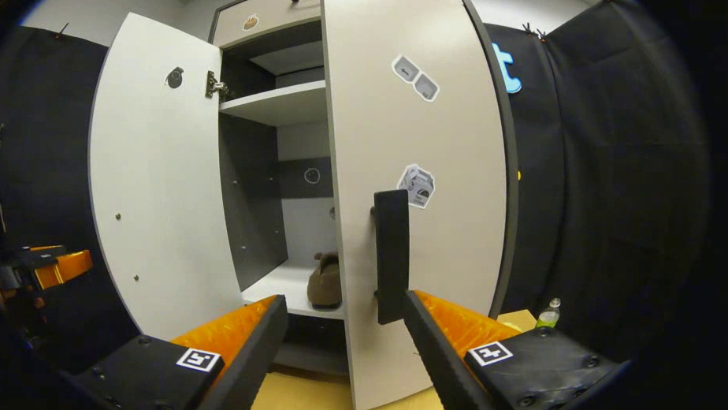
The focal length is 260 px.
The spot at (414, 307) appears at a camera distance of 0.130 m.
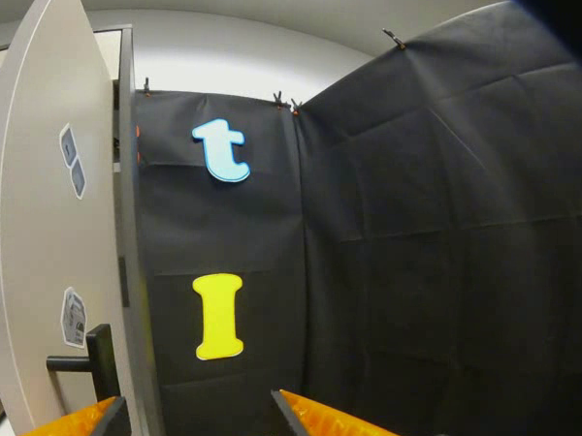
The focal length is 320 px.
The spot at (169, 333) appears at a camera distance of 0.855 m.
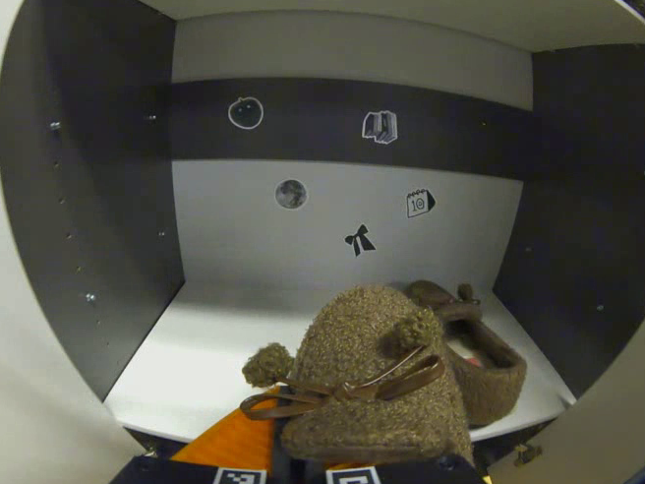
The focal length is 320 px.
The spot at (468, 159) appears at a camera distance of 0.384 m.
